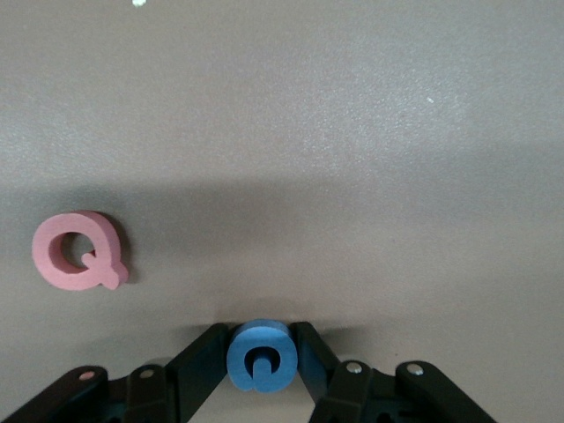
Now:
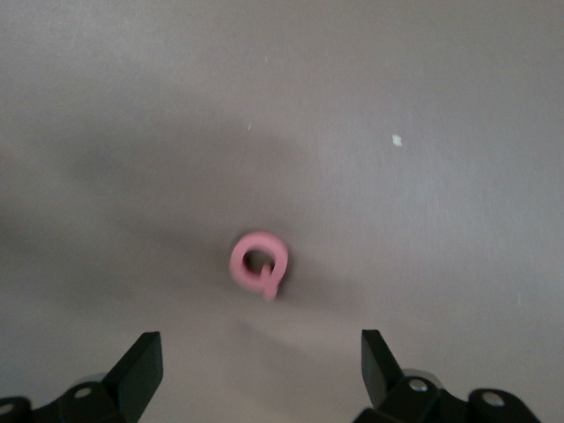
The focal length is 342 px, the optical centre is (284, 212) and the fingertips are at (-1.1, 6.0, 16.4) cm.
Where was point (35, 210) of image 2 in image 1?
out of view
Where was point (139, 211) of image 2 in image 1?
out of view
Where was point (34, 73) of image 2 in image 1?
out of view
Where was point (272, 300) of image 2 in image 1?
[120, 284]
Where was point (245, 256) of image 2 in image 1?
[55, 249]
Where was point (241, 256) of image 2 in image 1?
[45, 253]
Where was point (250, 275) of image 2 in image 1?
[71, 267]
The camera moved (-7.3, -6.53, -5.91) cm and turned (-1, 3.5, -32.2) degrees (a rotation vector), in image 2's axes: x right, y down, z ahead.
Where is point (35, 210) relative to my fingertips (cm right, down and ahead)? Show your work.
In image 1: out of view, so can't triangulate
Depth by eye ≈ 19.5 cm
Right of the camera = (x - centre x) · depth / focal length = (35 - 284) · 19.5 / 342 = -14.2 cm
Down from the camera = (y - centre y) · depth / focal length = (210 - 212) · 19.5 / 342 = -0.1 cm
From the fingertips = (right, down, depth) - fingertips = (-14.2, -0.1, 19.5) - (-1.1, 6.0, 16.4) = (-13.1, -6.1, 3.1) cm
If I closed now, would that point be between the fingertips? no
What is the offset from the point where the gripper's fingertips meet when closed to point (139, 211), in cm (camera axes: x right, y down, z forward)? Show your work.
In image 1: out of view, so can't triangulate
Depth by eye ≈ 19.5 cm
Right of the camera = (x - centre x) · depth / focal length = (139 - 284) · 19.5 / 342 = -8.3 cm
Down from the camera = (y - centre y) · depth / focal length = (211 - 212) · 19.5 / 342 = -0.1 cm
From the fingertips = (right, down, depth) - fingertips = (-8.3, -0.1, 19.5) - (-1.1, 6.0, 16.4) = (-7.2, -6.1, 3.1) cm
If I closed now, would that point be between the fingertips? no
